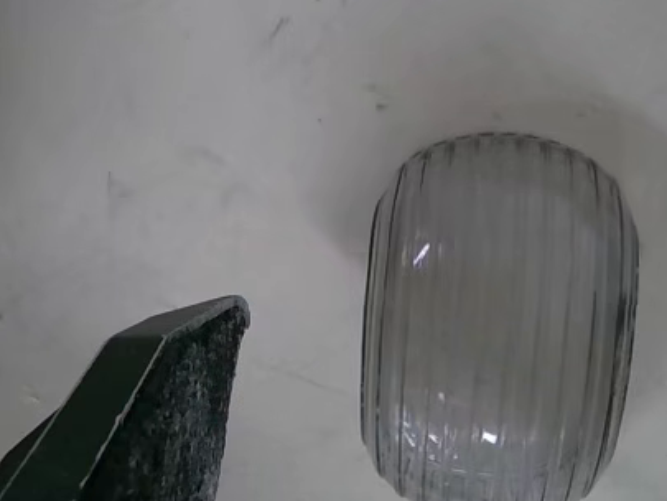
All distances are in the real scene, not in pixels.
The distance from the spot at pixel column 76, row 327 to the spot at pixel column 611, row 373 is 10.9 centimeters.
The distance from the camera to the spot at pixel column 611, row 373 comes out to 9.4 centimeters.
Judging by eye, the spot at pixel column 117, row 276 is 14.0 centimeters from the camera.
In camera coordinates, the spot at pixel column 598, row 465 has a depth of 9.7 centimeters.
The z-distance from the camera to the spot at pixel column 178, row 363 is 7.8 centimeters.
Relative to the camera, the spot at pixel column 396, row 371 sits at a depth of 9.7 centimeters.
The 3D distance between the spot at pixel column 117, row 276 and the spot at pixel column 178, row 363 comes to 6.8 centimeters.
